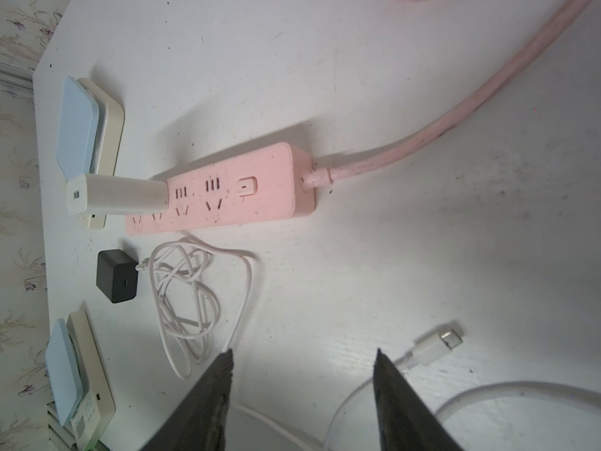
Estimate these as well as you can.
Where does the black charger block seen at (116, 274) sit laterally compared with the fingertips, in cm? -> left: 22.0 centimetres
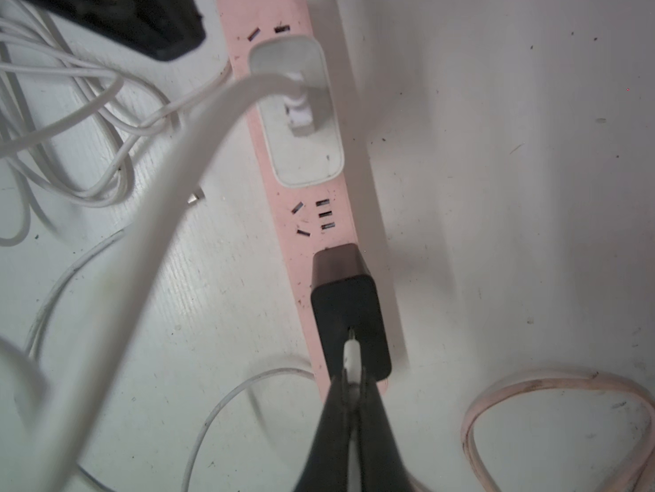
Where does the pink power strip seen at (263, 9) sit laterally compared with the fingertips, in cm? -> left: 4.5 centimetres
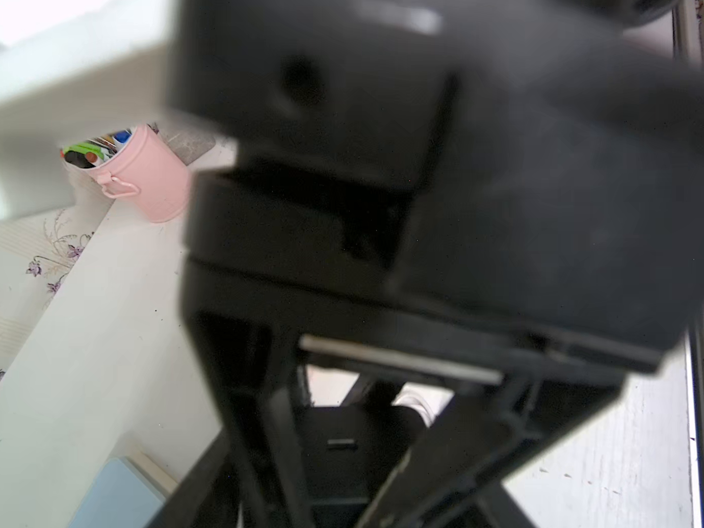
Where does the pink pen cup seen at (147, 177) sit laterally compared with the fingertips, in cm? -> left: 24.2 centimetres
